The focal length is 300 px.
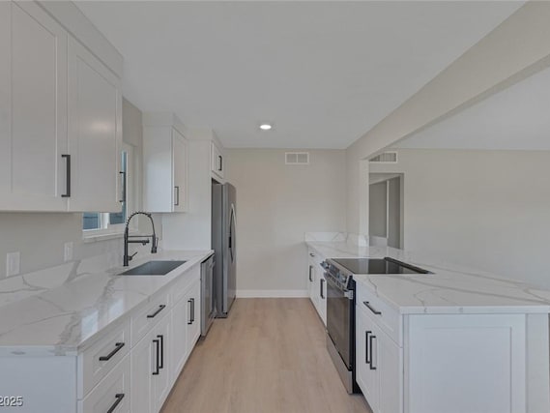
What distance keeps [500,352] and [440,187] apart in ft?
13.0

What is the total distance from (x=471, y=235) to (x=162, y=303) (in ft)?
16.3

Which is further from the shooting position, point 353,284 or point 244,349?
point 244,349

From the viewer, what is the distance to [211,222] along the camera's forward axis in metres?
3.90

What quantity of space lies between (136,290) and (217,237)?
7.21 ft

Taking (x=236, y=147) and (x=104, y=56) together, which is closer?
(x=104, y=56)

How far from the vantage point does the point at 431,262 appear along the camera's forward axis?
9.09ft

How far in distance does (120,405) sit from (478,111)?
3918 millimetres

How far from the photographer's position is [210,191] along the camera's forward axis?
3845 millimetres

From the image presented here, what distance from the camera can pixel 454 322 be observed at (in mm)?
1545

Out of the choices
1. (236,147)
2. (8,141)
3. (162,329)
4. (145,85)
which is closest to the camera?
(8,141)

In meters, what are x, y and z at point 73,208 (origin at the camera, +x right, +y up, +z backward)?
(-1.01, -0.01, -1.53)

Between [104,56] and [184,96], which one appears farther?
[184,96]

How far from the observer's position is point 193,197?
3.81 metres

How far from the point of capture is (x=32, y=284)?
1.60 m

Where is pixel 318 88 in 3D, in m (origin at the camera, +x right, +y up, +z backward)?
(0.37, 0.99, -2.54)

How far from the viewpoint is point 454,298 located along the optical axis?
5.35 ft

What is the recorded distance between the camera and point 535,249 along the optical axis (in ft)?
16.6

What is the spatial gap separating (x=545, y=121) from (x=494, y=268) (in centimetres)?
257

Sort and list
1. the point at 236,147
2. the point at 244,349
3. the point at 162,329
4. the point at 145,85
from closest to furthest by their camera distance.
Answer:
1. the point at 162,329
2. the point at 145,85
3. the point at 244,349
4. the point at 236,147

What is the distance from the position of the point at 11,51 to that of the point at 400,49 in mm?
2013

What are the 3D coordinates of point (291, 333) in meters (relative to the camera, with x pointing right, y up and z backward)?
(0.19, -1.49, -3.55)

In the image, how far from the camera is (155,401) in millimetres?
1877
